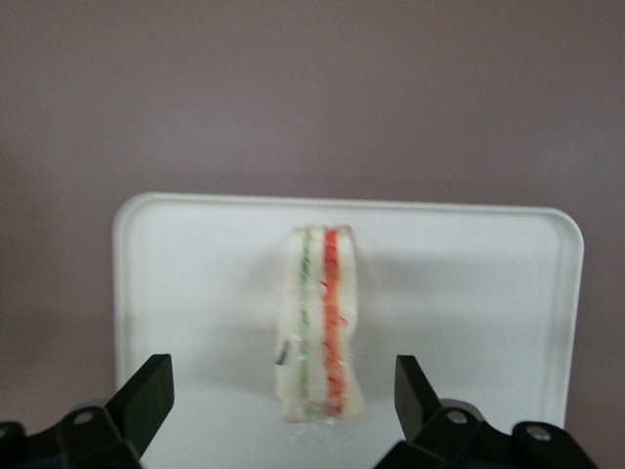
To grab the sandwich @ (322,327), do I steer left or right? To line up with the sandwich @ (322,327), the gripper must shift right.
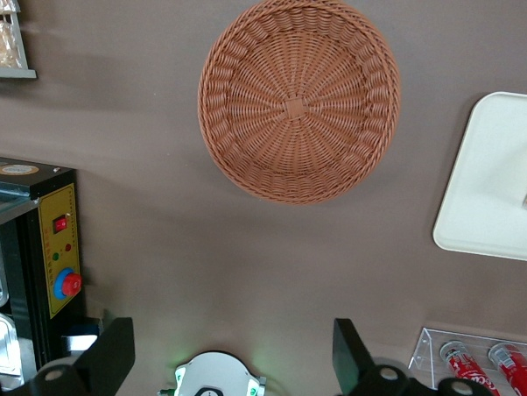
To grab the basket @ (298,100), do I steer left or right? To line up with the basket @ (298,100), the gripper must shift right.
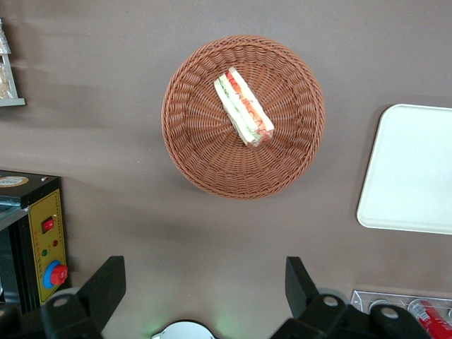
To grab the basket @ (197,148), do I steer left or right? To line up with the basket @ (197,148), the gripper must shift left.
